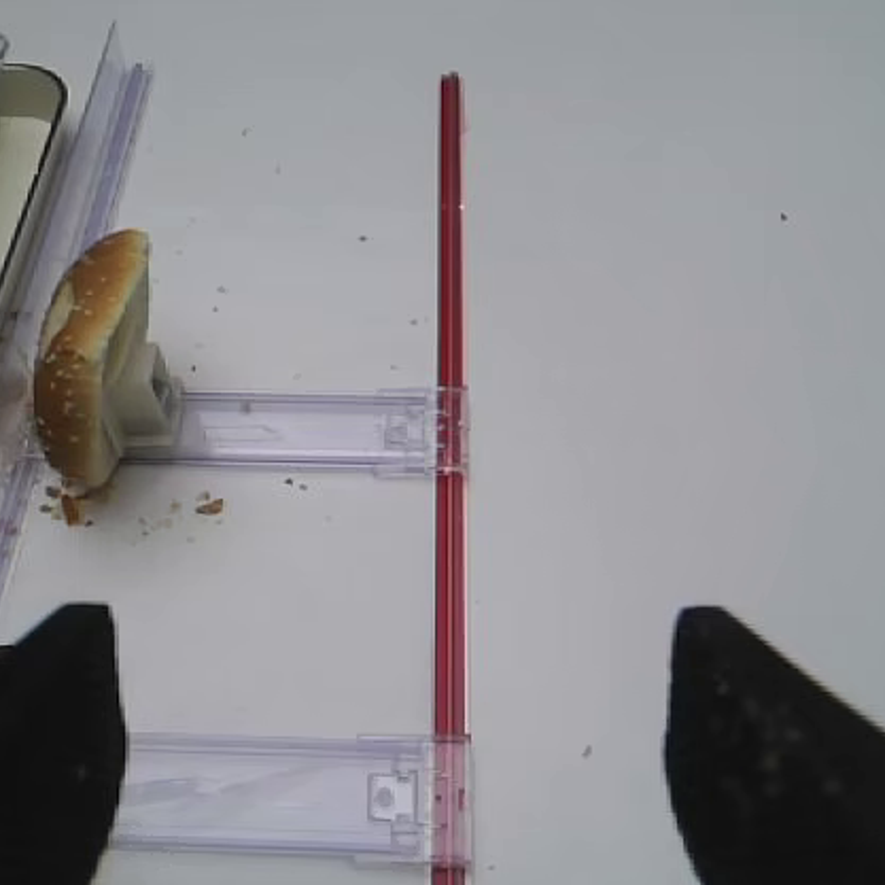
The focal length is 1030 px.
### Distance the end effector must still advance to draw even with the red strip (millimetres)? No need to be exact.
195

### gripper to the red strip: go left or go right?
right

